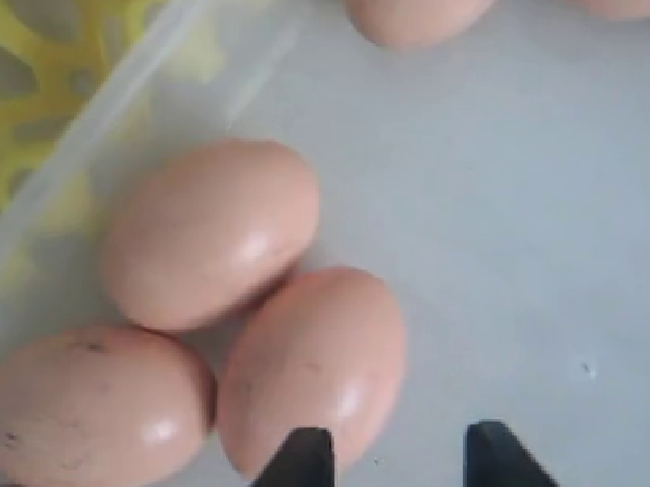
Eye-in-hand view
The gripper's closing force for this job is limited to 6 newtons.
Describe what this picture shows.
Several brown eggs lie on a pale grey surface, with a yellow openwork object in the upper left corner and two dark gripper tips at the bottom edge.
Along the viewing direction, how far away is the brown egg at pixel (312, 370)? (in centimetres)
17.4
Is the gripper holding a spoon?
No, there is no spoon between the gripper tips.
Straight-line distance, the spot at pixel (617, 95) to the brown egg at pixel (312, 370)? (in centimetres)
11.9
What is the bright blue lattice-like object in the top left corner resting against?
It's yellow, not blue, and sits by a translucent edge.
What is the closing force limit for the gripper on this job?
The closing force limit is 6 newtons.
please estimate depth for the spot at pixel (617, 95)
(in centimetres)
21.8
